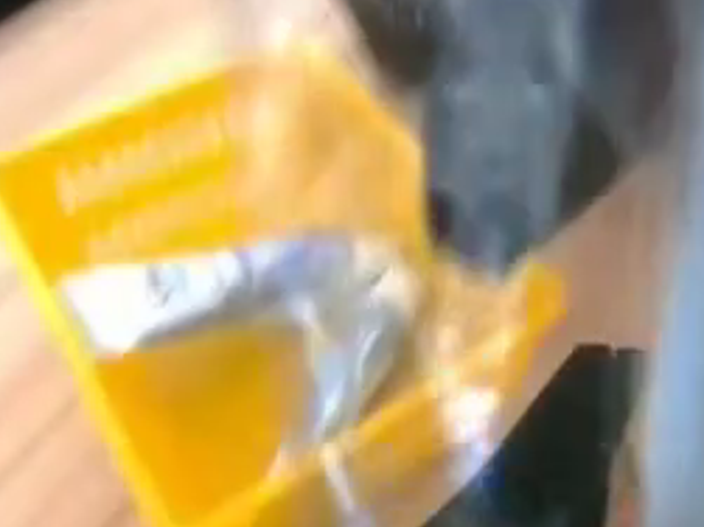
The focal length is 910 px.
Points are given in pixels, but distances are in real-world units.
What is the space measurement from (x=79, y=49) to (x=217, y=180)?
0.468 ft

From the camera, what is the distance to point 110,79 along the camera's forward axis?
0.419 m

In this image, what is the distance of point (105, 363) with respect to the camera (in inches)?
10.42

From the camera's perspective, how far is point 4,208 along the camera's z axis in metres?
0.298

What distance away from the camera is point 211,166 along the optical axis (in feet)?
1.091

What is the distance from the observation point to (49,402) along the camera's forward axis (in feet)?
1.014

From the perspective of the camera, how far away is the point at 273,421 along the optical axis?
0.939 feet

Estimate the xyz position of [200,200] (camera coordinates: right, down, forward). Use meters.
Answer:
(-0.051, -0.022, 0.336)

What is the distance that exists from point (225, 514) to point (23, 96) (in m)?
0.264

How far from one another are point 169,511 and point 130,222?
130mm

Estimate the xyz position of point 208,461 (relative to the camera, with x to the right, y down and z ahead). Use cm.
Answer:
(-4.0, 5.8, 28.1)

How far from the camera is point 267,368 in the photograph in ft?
0.985

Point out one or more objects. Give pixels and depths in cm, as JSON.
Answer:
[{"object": "silvery tube", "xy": [237, 298], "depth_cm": 28.3}]

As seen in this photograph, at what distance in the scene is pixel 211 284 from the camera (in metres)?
0.280
